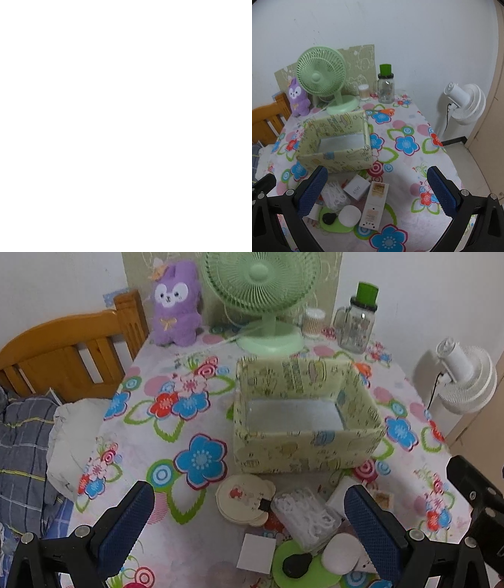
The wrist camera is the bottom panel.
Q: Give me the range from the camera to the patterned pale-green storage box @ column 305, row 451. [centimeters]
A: Maybe 27.1 cm.
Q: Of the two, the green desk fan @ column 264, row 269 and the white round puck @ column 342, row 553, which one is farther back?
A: Farther: the green desk fan
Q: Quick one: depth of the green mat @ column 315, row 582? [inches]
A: Its depth is about 8.5 in.
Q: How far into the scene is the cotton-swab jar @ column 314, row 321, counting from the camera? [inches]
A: I'd estimate 21.4 in.
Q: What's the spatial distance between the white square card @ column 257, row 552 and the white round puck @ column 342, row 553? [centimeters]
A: Approximately 10.4 cm.
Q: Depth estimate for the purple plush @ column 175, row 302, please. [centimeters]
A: Somewhere near 48.0 cm.
